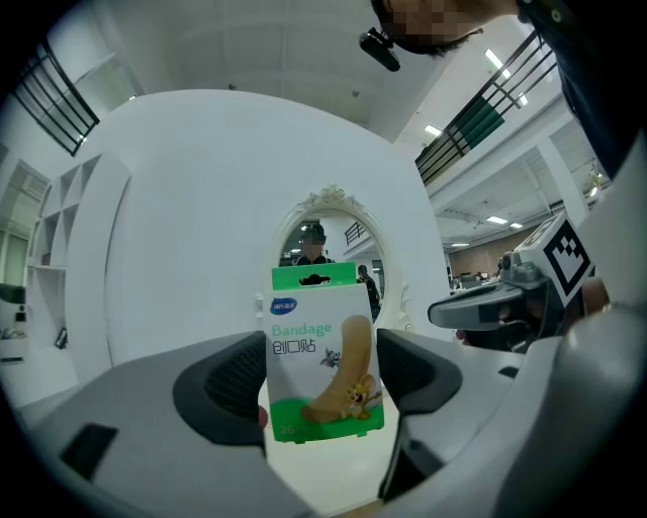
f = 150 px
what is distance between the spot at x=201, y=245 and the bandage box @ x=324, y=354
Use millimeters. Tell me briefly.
Roughly 694 millimetres in a straight line.

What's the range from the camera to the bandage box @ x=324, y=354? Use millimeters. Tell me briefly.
Somewhere near 99 millimetres.

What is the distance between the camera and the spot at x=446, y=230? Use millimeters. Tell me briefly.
3722 millimetres.

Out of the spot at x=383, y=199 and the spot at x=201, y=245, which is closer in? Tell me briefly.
Closer: the spot at x=201, y=245

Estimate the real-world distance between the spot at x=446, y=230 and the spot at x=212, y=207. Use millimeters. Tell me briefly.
roughly 5224 millimetres

